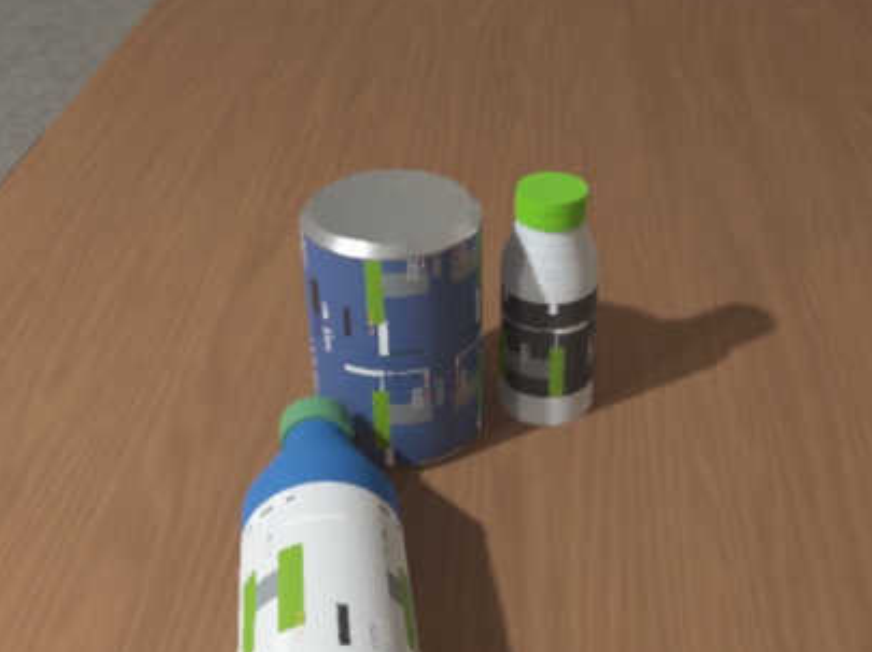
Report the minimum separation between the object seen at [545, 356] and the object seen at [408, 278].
1.0 centimetres
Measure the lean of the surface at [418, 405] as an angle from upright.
0 deg
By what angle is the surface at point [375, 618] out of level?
34 deg
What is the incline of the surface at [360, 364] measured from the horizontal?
90 deg
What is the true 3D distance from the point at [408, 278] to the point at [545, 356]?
8.8 centimetres
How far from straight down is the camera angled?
57 deg
